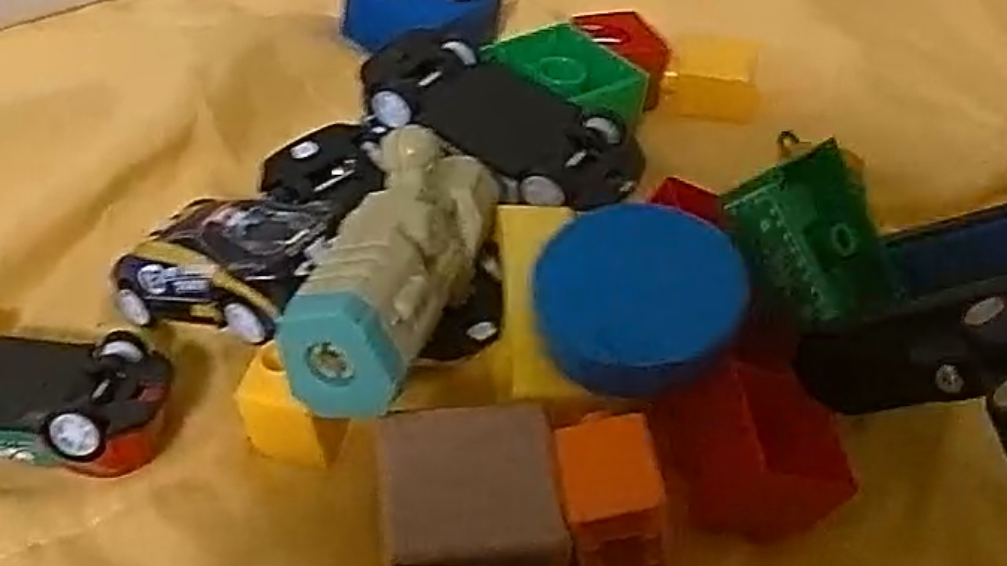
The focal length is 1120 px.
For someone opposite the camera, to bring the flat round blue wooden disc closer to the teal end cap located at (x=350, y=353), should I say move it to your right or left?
Right.

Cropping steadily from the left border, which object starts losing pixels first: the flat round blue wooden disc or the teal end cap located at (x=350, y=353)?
The teal end cap.

